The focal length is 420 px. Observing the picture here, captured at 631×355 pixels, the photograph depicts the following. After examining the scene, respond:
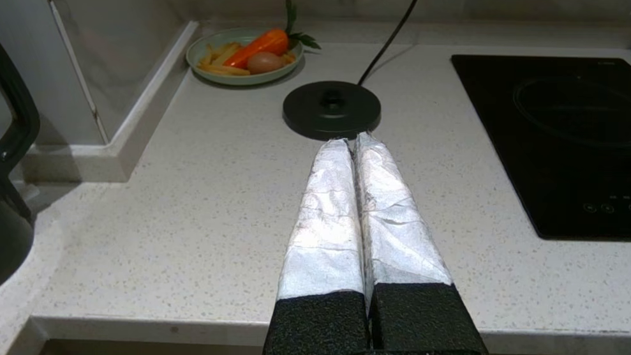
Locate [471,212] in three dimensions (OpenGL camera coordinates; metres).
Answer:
(0.172, -0.039, -0.457)

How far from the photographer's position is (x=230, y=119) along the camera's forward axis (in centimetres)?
58.7

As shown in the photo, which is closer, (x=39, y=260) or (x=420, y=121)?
(x=39, y=260)

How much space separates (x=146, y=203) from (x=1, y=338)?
17.5cm

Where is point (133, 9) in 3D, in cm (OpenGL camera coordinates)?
(-23.2, 21.3, -52.0)

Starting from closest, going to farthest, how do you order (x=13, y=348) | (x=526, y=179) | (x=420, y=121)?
(x=13, y=348), (x=526, y=179), (x=420, y=121)

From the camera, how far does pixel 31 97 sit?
0.39 meters

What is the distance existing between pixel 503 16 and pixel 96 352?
819mm

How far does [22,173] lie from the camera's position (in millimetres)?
480

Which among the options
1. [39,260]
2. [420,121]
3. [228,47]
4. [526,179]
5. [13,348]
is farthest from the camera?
[228,47]

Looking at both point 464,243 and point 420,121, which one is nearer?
point 464,243

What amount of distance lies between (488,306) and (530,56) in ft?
1.80

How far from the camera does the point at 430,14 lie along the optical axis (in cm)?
76.8

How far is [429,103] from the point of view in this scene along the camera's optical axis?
2.059 ft

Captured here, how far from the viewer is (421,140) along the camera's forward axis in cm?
55.5

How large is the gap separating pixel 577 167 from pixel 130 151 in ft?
1.79

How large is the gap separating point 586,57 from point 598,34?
7.6 cm

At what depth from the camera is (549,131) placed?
22.33 inches

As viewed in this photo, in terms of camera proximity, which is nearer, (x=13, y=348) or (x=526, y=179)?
(x=13, y=348)

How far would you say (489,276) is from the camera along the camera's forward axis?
39.6 cm

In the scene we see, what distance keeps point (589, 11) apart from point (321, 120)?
58.1 cm

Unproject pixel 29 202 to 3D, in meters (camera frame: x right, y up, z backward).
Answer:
(-0.321, -0.028, -0.460)

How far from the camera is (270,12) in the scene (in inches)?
30.31
